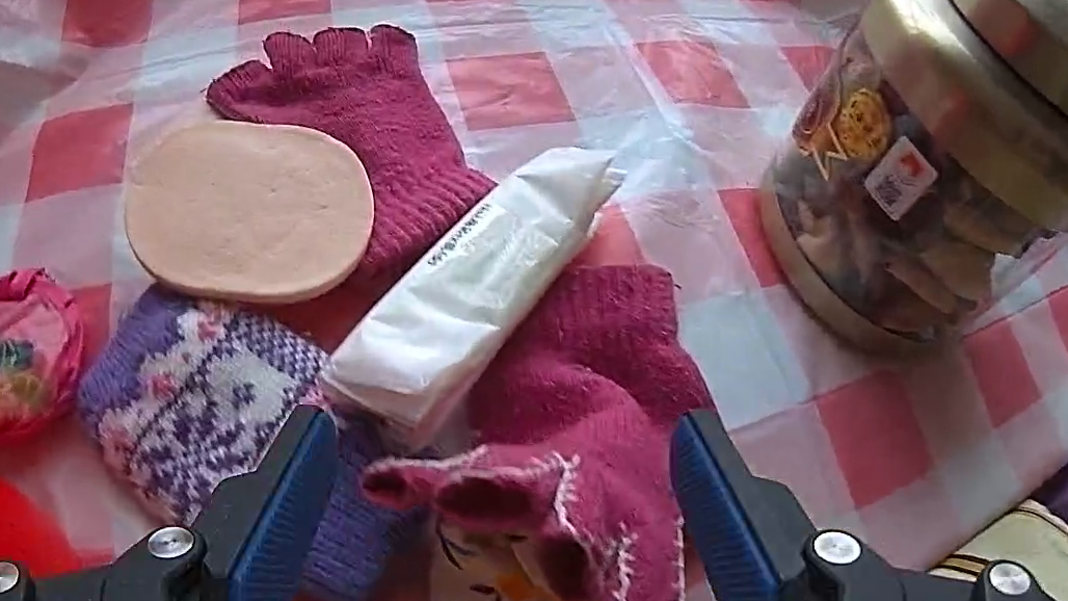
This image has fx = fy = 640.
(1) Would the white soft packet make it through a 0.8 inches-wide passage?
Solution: No
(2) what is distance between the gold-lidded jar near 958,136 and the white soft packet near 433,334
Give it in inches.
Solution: 7.4 inches
